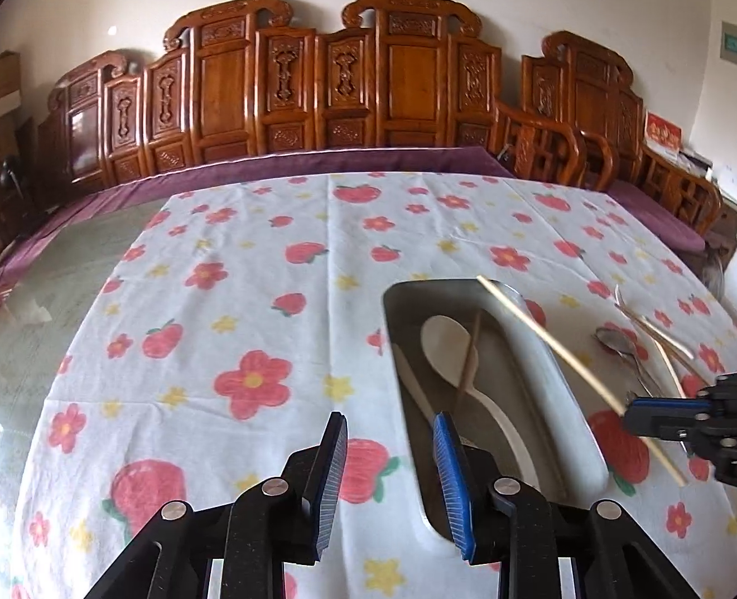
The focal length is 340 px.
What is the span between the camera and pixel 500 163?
1094 mm

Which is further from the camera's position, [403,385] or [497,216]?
[497,216]

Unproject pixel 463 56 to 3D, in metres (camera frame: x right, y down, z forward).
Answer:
(0.336, -0.940, 1.029)

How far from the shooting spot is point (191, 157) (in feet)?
3.699

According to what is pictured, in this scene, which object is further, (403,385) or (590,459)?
(403,385)

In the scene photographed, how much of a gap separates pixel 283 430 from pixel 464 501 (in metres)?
0.194

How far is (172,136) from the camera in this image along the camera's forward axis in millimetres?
1076

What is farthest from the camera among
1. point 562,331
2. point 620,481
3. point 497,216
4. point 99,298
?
point 497,216

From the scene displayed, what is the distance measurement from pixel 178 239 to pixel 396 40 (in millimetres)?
1085

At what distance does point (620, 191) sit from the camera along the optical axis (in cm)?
103.0

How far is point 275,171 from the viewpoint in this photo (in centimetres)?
97.5

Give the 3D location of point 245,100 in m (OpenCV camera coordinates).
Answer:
(-0.459, -0.744, 1.060)

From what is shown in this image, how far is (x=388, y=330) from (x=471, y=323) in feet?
0.301

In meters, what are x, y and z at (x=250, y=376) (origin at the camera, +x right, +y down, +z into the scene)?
(-0.102, 0.063, 0.276)

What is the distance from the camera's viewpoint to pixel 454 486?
0.080 m

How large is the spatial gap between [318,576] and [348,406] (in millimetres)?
131

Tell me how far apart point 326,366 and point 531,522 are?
24.0 cm

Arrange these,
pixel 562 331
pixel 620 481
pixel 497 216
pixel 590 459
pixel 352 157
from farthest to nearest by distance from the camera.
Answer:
pixel 352 157, pixel 497 216, pixel 562 331, pixel 620 481, pixel 590 459

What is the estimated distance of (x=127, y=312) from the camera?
0.341 m

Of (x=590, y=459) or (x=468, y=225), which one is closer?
(x=590, y=459)

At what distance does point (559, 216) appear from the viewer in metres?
0.540

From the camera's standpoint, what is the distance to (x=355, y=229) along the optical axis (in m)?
0.463

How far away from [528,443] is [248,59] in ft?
4.546
